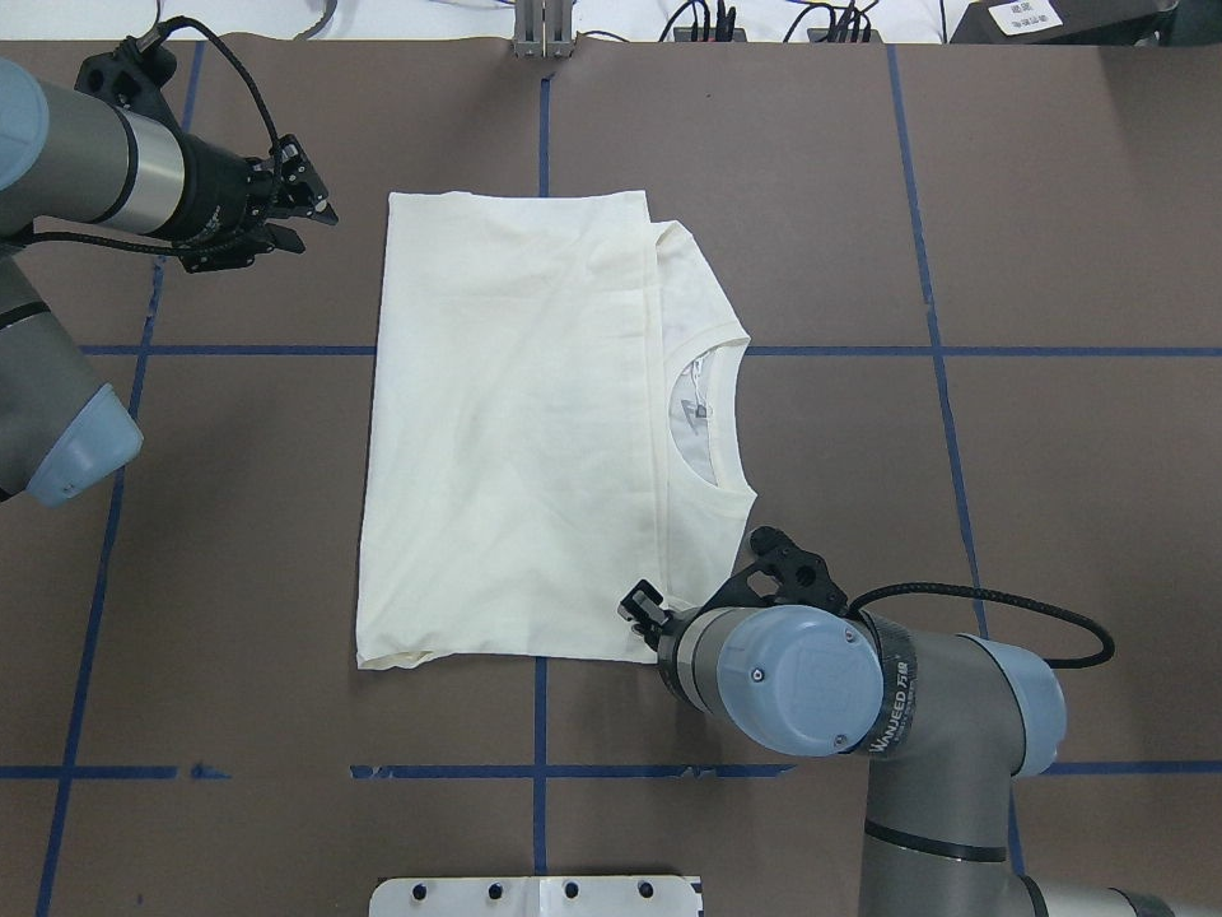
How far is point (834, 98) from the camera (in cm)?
102.1
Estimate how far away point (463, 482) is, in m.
0.838
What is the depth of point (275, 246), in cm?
73.4
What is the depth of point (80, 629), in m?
0.795
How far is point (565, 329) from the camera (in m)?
0.899
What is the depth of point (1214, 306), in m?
0.929
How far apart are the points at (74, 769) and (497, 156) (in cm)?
72.6
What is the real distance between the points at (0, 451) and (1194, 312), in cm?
107.8
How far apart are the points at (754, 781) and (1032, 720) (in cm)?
31.3
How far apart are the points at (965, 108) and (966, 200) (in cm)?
12.7
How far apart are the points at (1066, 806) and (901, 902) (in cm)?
37.4
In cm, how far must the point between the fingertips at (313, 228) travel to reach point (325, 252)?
17.9
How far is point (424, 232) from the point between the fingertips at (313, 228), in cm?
18.3
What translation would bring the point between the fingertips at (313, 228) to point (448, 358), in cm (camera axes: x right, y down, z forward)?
9.9, 9.7, 12.5
